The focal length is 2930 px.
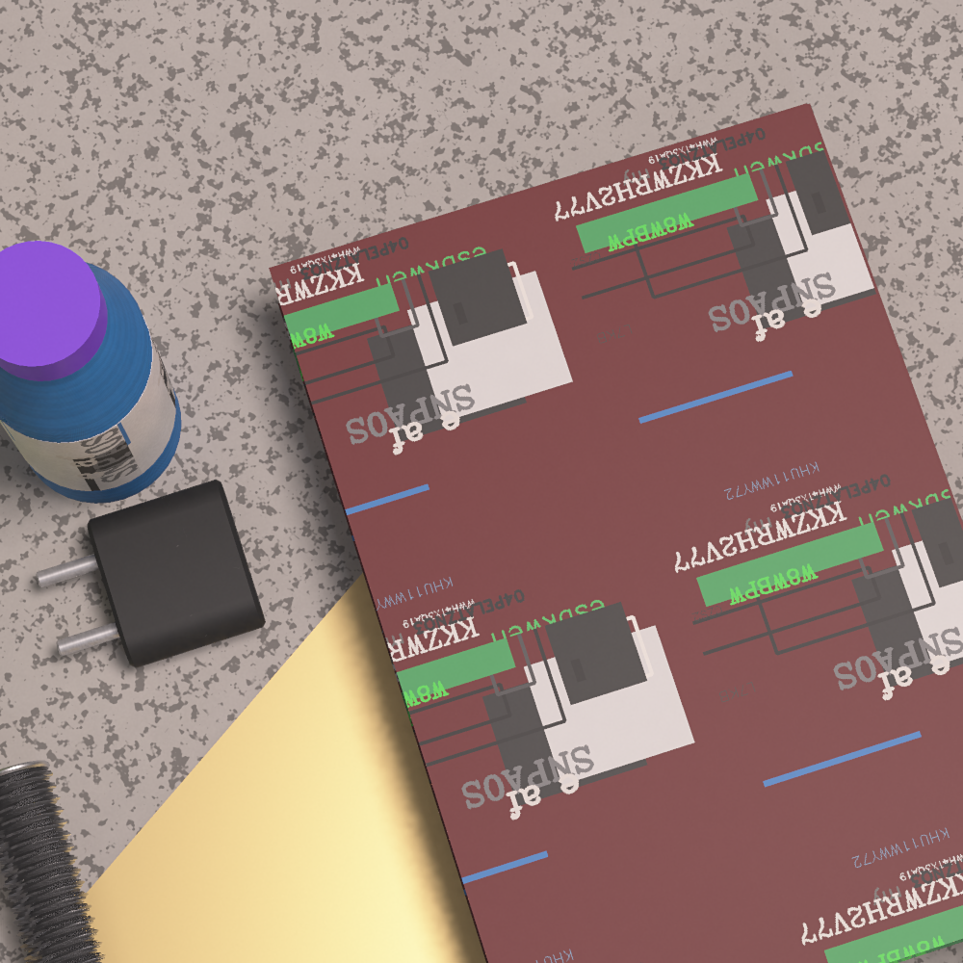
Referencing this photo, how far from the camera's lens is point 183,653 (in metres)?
0.77

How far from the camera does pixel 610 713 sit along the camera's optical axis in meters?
0.73

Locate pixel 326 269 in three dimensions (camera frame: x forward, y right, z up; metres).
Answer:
(0.754, -0.040, 0.055)

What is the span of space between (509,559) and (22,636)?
133mm

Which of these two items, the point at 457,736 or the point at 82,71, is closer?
the point at 457,736

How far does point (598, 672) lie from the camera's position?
0.73 metres

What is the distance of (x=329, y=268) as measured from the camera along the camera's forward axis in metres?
0.75

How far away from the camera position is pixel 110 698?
0.76m

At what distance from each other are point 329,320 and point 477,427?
0.05 metres

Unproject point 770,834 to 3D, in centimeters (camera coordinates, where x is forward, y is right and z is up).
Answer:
(72.0, 7.1, -8.7)

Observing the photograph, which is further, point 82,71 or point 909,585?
point 82,71

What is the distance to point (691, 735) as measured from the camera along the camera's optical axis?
72.6cm

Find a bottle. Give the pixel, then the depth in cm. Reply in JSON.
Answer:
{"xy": [81, 377], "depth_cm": 68.5}

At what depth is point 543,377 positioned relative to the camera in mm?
747

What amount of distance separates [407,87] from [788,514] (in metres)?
0.16

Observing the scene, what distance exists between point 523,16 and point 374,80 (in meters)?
0.04

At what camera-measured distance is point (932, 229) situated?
79.1 cm

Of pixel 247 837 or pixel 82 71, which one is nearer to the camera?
pixel 247 837
